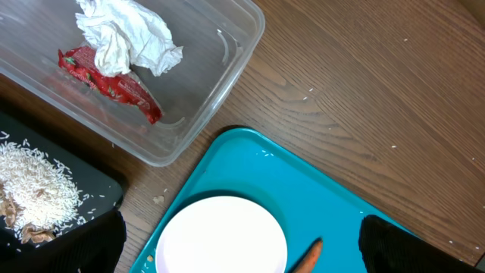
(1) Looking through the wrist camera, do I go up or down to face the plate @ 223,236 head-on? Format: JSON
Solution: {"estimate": "down"}
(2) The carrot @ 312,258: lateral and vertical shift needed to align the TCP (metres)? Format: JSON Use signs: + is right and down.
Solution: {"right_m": 0.106, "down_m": 0.258}
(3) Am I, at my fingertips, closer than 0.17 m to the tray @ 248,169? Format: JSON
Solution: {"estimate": false}
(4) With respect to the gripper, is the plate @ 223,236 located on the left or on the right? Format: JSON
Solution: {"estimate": "left"}
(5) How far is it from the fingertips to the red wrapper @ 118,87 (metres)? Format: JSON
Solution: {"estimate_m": 0.261}
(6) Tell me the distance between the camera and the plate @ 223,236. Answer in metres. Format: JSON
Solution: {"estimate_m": 0.359}
